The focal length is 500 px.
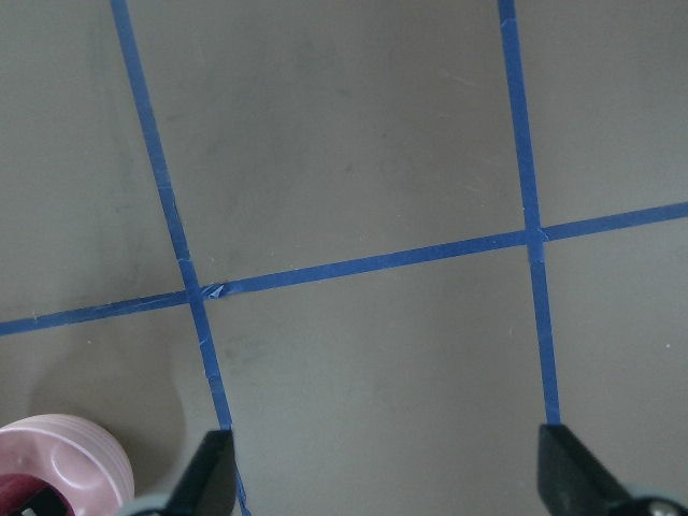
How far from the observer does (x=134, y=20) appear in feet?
1.027

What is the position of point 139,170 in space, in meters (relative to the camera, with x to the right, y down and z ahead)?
(-0.137, -0.059, 0.332)

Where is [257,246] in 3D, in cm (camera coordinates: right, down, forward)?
(-6.0, -0.9, 34.0)

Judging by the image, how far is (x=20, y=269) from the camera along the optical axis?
0.349 meters

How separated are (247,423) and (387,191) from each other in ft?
0.645

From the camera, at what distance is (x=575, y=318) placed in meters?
0.342

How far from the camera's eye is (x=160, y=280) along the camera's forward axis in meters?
0.347

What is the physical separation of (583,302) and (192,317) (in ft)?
0.886

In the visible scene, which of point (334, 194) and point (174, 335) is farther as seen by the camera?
point (174, 335)

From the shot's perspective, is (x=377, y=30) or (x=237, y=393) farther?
(x=237, y=393)

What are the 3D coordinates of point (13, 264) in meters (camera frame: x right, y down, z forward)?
(-0.233, 0.004, 0.349)

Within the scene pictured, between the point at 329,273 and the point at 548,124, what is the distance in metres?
0.171

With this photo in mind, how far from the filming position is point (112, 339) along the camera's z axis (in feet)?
1.174

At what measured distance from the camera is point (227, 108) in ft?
1.055

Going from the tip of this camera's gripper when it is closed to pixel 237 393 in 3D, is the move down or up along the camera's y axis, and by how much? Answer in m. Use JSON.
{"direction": "down", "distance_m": 0.040}

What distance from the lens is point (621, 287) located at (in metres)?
0.337

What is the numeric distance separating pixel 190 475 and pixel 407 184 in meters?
0.245

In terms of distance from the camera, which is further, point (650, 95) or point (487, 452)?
point (487, 452)

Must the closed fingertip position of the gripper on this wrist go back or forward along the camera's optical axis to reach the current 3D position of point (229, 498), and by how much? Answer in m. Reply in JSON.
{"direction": "back", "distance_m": 0.021}

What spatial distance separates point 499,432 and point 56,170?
358 mm

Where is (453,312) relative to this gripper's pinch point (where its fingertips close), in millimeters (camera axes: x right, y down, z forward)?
(62, -21, 184)

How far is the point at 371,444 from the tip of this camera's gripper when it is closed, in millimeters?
221

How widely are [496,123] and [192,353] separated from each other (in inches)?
10.22

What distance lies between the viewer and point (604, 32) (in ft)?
0.998

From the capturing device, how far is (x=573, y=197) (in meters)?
0.326
